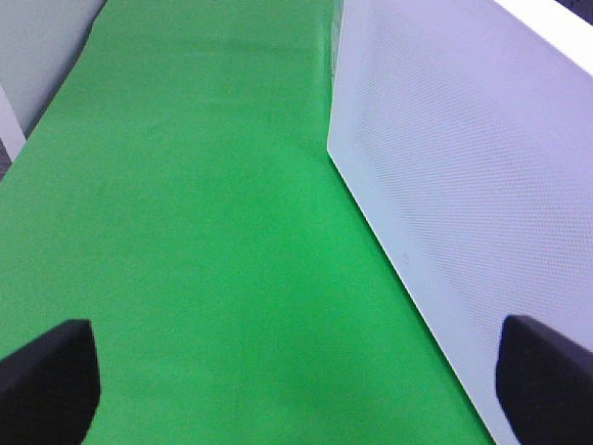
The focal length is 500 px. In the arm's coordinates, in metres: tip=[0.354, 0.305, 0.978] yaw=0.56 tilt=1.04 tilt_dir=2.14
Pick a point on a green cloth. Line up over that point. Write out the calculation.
Green cloth: pixel (174, 209)
Going straight down, the gripper lands: below the picture
Gap right in the picture ≈ -0.122 m
Gap up in the picture ≈ 0.272 m
Picture right, in the arm's axes = (cos(yaw), sin(yaw)) = (cos(0.56), sin(0.56)) = (0.847, 0.531)
Picture up, in the arm's axes = (-sin(yaw), cos(yaw)) = (-0.531, 0.847)
Move = gap right × picture right + gap up × picture up = -0.122 × (0.847, 0.531) + 0.272 × (-0.531, 0.847) = (-0.248, 0.166) m
Goal = tip + move = (0.354, 0.305) + (-0.248, 0.166) = (0.106, 0.471) m
Length of the move = √((-0.248)² + 0.166²) = 0.298 m
Already lined up (within 0.02 m)? 0.298 ≥ 0.02, so no
